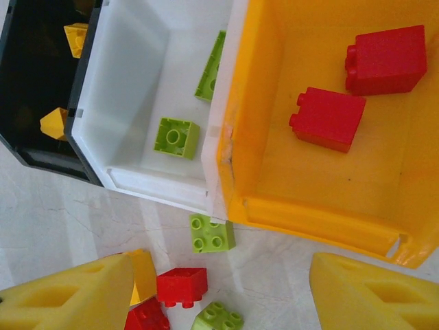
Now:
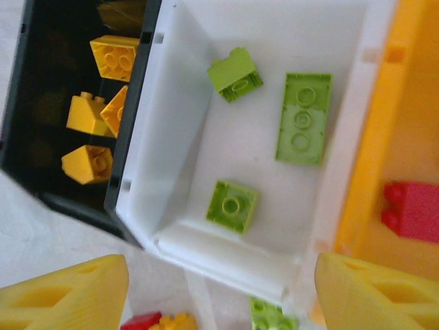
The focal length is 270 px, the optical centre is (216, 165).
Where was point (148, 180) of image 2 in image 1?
[100, 113]
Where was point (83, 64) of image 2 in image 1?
[61, 46]
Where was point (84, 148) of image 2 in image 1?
[58, 110]
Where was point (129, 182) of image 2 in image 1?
[81, 110]
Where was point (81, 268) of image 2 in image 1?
on the gripper
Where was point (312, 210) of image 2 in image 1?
hidden
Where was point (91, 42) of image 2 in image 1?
[65, 27]
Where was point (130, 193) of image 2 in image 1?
[82, 119]
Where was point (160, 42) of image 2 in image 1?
[107, 5]
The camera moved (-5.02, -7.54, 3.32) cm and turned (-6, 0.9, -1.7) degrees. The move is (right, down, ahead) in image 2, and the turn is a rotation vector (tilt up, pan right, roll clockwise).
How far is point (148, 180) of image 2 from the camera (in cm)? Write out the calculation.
In image 1: (100, 113)
Lens distortion: small
With the camera's turn undone = (100, 113) rotated by (6, -0.9, 1.7) degrees = (94, 79)
Parallax in y = 79 - 180 = -101 px
Pixels from centre = 79 - 165 = -86 px
Depth = (focal length · move down - pixels from centre · move ahead) / parallax = (270 · (-7.54) - (-86) · 3.32) / (-101) = (-2035.8 - (-285.52)) / (-101) = -1750.28 / (-101) = 17.3 cm
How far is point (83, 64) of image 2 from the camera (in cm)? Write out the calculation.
In image 1: (61, 46)
Lens distortion: small
With the camera's turn undone = (61, 46) rotated by (6, -0.9, 1.7) degrees = (51, 4)
Parallax in y = 4 - 64 = -60 px
Pixels from centre = 4 - 165 = -161 px
Depth = (focal length · move down - pixels from centre · move ahead) / parallax = (270 · (-7.54) - (-161) · 3.32) / (-60) = (-2035.8 - (-534.52)) / (-60) = -1501.28 / (-60) = 25.0 cm
